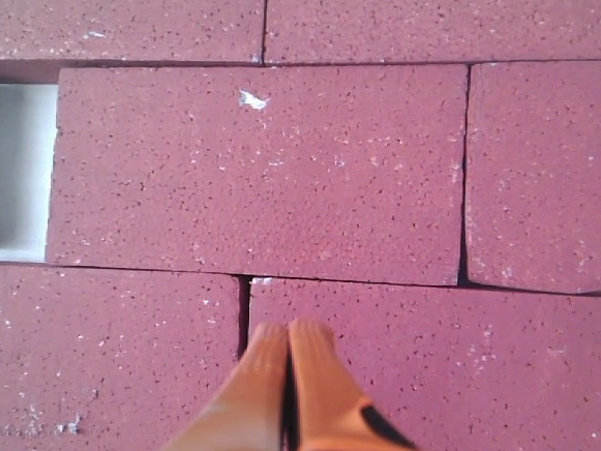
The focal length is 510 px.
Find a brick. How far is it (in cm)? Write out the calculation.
Location: (546, 201)
Edge pixels: (545, 63), (545, 290)
Size in pixels = 290 - 63 = 227 px
Actual size ≈ 11.5 cm
Depth = focal length × actual size / size in pixels = 510 × 11.5 / 227 = 25.8 cm
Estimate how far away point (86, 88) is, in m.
0.31
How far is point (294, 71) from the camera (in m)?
0.29
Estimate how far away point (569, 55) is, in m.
0.26
